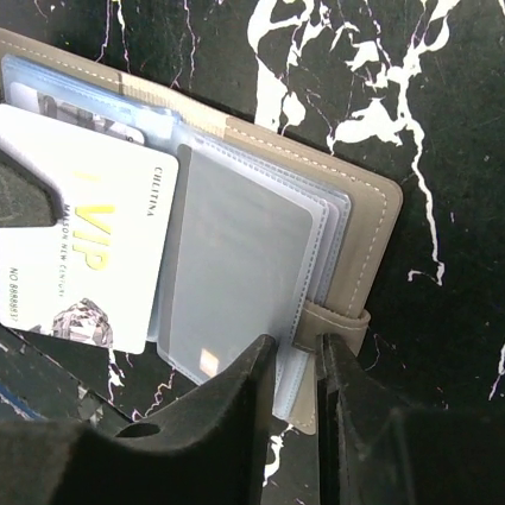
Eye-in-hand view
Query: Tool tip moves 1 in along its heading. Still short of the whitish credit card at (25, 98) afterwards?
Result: Yes
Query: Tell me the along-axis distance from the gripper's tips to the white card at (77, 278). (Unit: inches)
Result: 1.2 in
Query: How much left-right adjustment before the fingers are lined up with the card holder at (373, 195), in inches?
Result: 0.9 in to the right
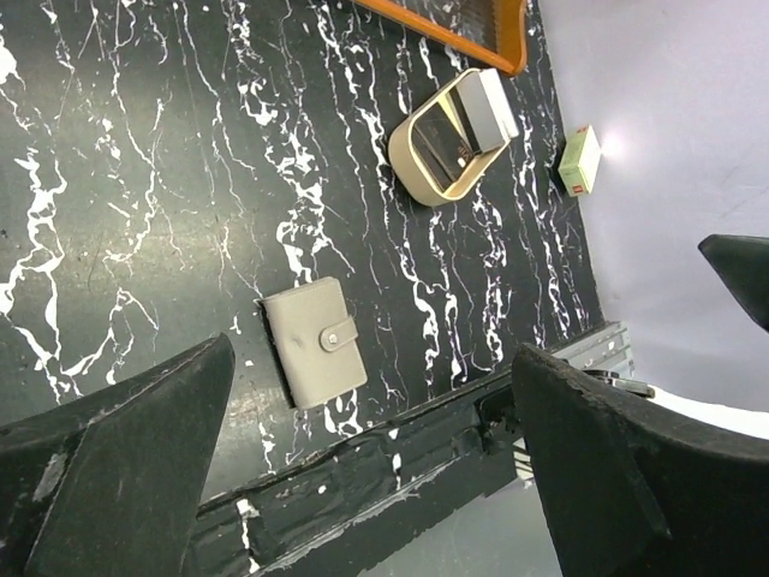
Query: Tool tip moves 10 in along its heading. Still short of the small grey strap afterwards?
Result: No
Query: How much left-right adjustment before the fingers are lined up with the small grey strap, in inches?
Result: 1.3 in to the left
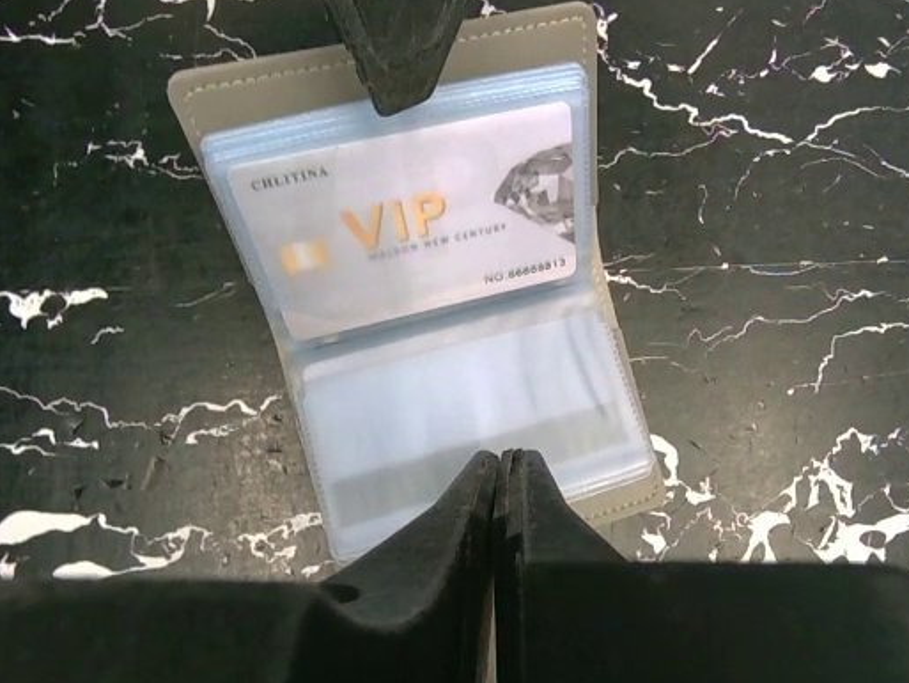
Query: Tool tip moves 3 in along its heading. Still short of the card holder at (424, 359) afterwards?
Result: No
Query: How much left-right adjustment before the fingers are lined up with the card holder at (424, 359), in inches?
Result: 1.0 in to the left
